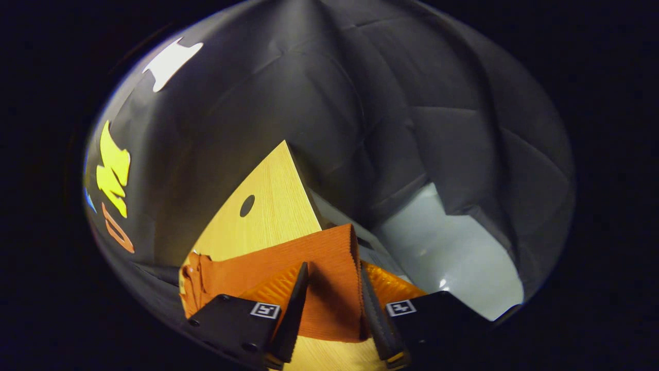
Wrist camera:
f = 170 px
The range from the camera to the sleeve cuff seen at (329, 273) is twelve centimetres.
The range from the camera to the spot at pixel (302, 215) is twenty-two centimetres.
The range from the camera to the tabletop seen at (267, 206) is twenty-eight centimetres.
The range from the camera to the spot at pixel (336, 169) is fifty-six centimetres.
